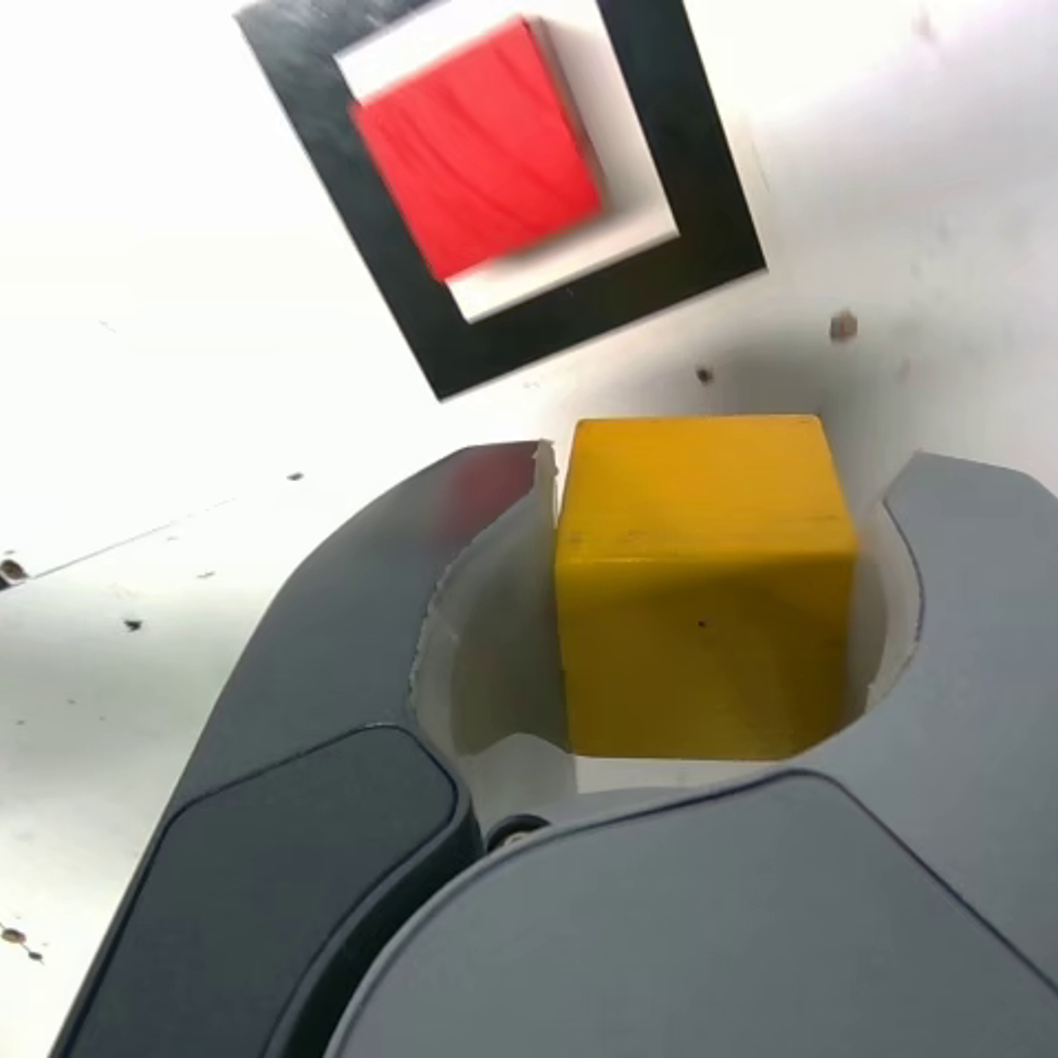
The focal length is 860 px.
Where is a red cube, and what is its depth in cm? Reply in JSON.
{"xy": [472, 142], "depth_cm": 17.6}
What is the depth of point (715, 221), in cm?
21.8
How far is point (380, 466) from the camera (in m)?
0.260
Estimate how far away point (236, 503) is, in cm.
27.0
